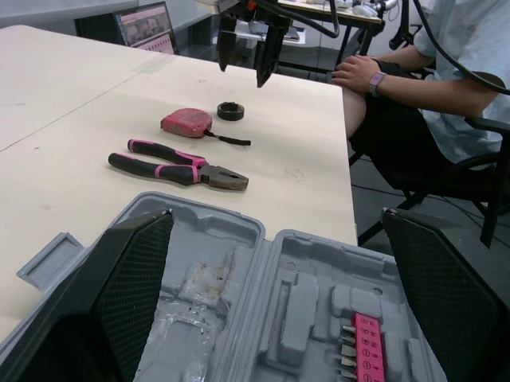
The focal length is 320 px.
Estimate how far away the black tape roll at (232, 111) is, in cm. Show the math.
Real size ≈ 4.1 cm
Opposite edges: (217, 111), (244, 111)
Apparent size = 244 − 217 = 27 px
Depth = focal length × real size / apparent size = 320 × 4.1 / 27 = 48.6 cm
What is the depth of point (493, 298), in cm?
5.8
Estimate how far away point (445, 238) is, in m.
0.071
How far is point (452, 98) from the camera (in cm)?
78.0
